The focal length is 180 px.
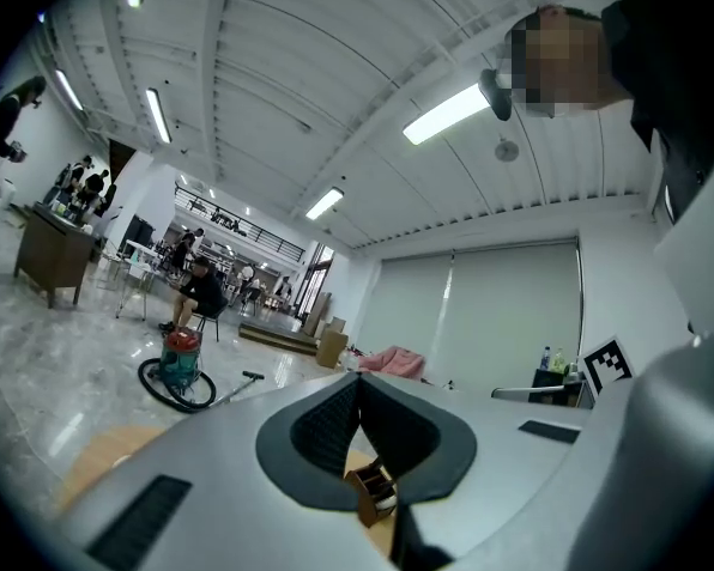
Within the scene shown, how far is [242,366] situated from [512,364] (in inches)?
122.04

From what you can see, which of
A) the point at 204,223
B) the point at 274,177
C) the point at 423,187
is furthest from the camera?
the point at 204,223

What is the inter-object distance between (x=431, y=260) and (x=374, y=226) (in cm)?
124.6

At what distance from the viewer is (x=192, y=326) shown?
6.839 feet

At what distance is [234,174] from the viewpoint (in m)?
2.74

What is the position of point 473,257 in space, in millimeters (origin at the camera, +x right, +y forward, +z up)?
(1713, 2386, 403)

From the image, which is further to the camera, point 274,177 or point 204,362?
point 274,177

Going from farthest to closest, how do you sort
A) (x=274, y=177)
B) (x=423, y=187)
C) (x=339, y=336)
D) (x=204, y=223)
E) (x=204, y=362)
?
(x=204, y=223), (x=339, y=336), (x=274, y=177), (x=423, y=187), (x=204, y=362)

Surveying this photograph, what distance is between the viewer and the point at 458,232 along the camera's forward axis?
2388 mm

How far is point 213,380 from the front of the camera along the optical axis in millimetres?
1319

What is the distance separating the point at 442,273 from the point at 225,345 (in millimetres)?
3473

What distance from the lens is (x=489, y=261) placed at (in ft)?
7.16

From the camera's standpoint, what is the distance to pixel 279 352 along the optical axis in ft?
9.89

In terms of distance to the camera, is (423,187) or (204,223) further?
(204,223)

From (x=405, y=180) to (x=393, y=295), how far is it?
202.2 centimetres

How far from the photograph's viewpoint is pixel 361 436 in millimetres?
1389

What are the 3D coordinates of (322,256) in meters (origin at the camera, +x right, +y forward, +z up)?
(-1.036, 5.399, 0.874)

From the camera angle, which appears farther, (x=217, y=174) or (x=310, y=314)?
(x=310, y=314)

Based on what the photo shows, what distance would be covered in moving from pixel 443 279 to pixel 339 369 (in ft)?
7.76

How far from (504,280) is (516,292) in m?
0.23

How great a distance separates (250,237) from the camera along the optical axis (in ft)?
15.21

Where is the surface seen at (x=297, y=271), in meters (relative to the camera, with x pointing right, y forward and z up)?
(-1.787, 5.300, 0.433)

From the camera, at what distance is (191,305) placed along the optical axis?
1674 millimetres
